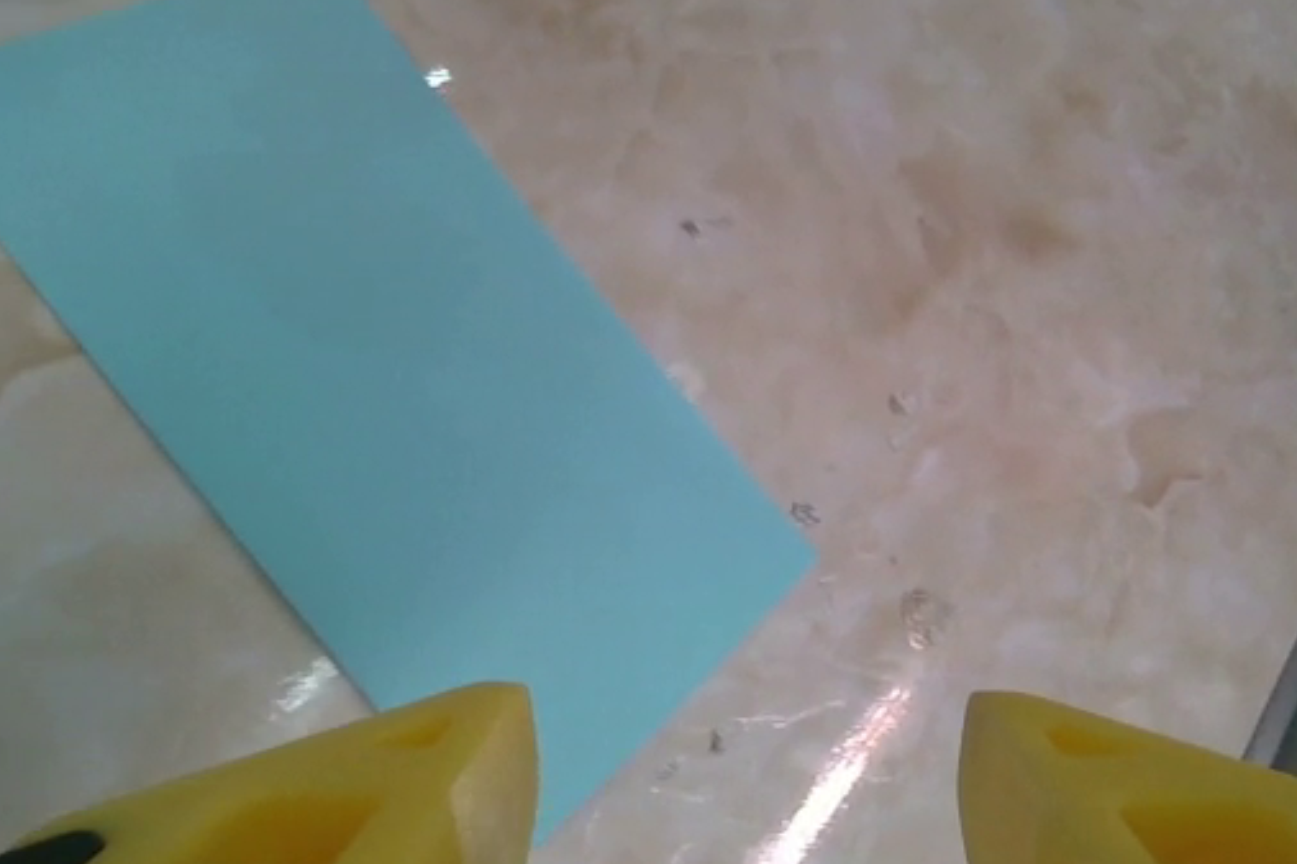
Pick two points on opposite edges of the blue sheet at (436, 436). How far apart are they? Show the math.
Actual size ≈ 19.3 cm
Opposite edges: (99, 18), (664, 718)
Size in the image = √((664 − 99)² + (718 − 18)²) = 900 px
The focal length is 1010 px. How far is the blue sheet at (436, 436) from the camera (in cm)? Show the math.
Distance = focal length × actual size ÷ size in the image = 1010 × 19.3 ÷ 900 = 21.7 cm
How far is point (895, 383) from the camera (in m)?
0.279
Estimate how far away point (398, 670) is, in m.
0.198
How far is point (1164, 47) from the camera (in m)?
0.399
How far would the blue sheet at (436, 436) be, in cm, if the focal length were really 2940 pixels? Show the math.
Distance = focal length × actual size ÷ size in the image = 2940 × 19.3 ÷ 900 = 63.0 cm
